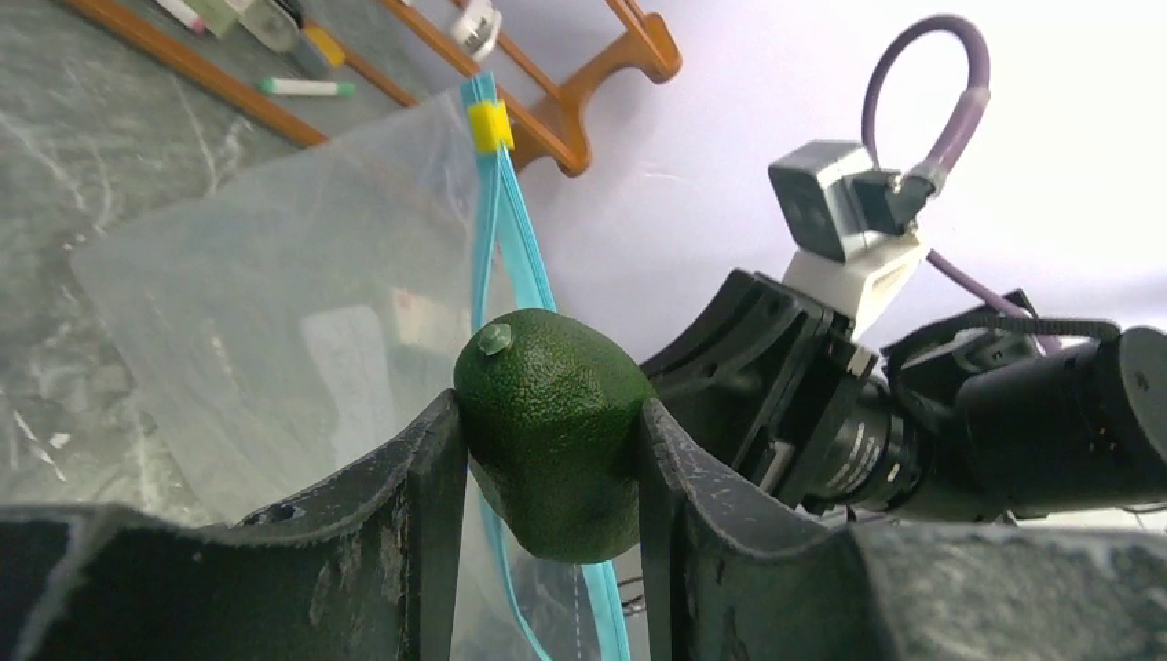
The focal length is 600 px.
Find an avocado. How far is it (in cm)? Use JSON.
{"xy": [552, 389], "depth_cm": 12.6}
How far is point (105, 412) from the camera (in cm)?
32.6
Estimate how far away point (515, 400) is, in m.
0.12
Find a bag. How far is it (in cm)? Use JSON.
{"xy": [293, 295], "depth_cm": 46.7}
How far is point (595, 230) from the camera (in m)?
0.85
